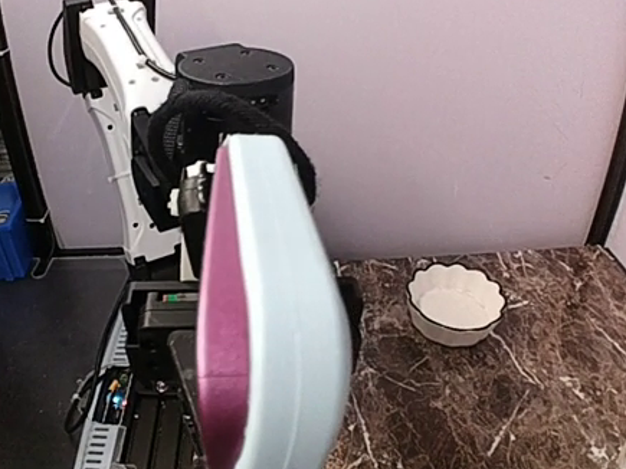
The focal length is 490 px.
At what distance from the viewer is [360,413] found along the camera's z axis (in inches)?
21.23

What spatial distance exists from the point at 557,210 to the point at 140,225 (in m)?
0.727

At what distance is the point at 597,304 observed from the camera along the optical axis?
2.268ft

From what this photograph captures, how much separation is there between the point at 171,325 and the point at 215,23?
1.759 feet

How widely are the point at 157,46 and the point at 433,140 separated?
489mm

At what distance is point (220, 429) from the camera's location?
6.0cm

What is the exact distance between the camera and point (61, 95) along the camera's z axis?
0.630 m

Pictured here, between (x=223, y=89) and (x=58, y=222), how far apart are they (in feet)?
2.160

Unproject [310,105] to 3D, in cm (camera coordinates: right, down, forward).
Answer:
(-0.2, -18.3, 69.0)

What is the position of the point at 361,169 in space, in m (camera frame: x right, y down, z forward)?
(0.076, -0.100, 0.753)

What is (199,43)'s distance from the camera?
61.9 cm

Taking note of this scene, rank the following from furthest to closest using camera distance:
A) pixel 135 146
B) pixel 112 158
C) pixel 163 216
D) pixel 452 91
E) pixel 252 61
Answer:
pixel 452 91
pixel 112 158
pixel 135 146
pixel 163 216
pixel 252 61

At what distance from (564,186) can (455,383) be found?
45.6 cm

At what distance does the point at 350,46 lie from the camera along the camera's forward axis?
649 mm

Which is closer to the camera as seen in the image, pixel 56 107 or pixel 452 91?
pixel 56 107

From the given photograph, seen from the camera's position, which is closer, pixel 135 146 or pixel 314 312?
pixel 314 312

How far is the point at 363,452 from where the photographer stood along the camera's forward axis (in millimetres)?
495

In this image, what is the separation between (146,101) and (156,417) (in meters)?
0.365

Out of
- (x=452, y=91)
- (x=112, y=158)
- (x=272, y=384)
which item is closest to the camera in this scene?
(x=272, y=384)

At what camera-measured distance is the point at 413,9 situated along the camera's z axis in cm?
62.8

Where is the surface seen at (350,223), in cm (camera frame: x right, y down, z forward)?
(6.1, -1.7, 80.3)

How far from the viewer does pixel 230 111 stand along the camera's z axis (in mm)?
205
